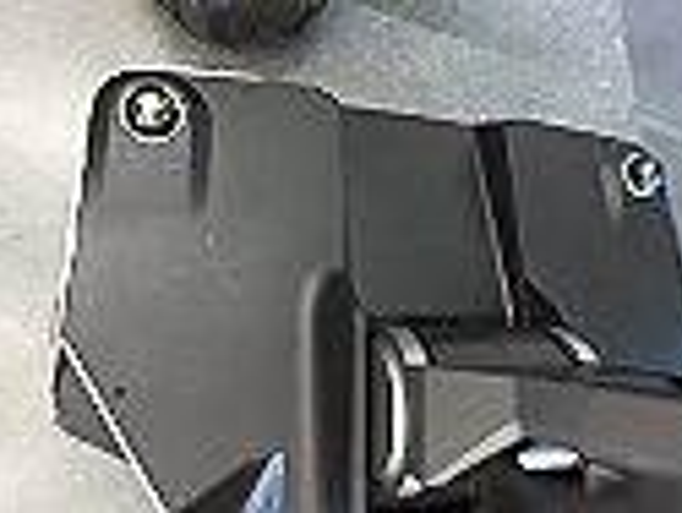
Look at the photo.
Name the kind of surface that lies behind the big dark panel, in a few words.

a pale grey, speckled surface

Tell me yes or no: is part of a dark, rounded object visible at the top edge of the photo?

Yes, it is.

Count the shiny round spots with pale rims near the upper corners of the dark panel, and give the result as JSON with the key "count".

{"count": 2}

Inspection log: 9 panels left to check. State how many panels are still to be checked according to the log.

There are 9 panels left to check.

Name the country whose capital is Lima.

Lima is the capital of Peru.

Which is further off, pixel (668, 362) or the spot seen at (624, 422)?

pixel (668, 362)

